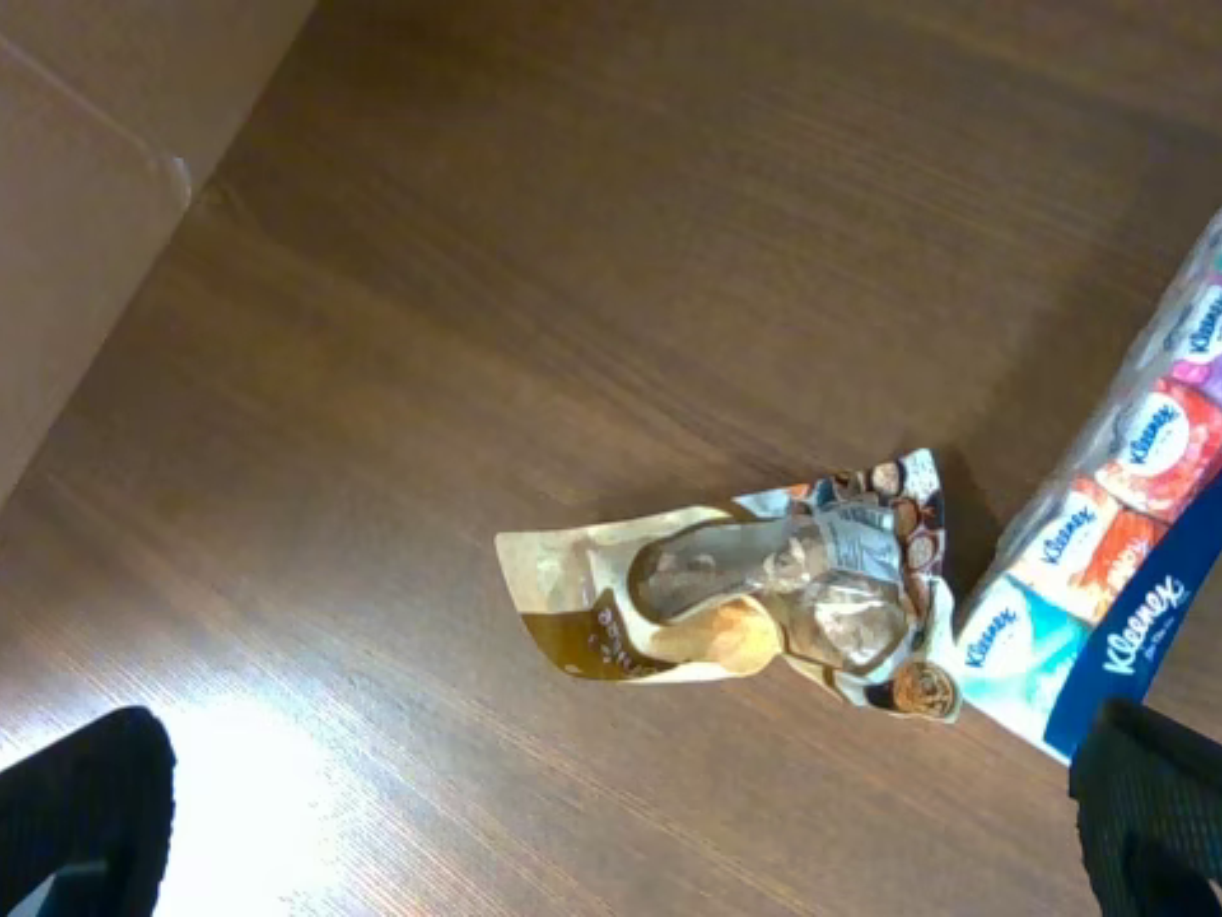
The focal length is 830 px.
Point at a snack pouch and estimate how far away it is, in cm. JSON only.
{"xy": [686, 594], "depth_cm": 38.8}
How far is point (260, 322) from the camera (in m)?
0.519
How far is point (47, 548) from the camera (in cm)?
51.4
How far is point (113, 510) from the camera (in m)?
0.511
